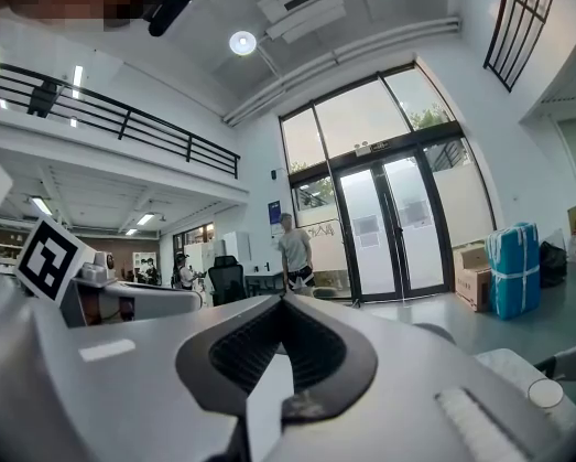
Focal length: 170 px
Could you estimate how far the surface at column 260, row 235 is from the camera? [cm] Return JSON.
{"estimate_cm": 344.6}
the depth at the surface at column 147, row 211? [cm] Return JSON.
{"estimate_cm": 368.2}
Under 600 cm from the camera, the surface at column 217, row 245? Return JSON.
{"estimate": true}
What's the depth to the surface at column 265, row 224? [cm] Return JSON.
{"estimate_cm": 337.7}
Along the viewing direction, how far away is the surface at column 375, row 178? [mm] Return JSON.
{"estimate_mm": 2541}
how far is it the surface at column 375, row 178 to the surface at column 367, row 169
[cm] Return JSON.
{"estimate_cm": 20.8}
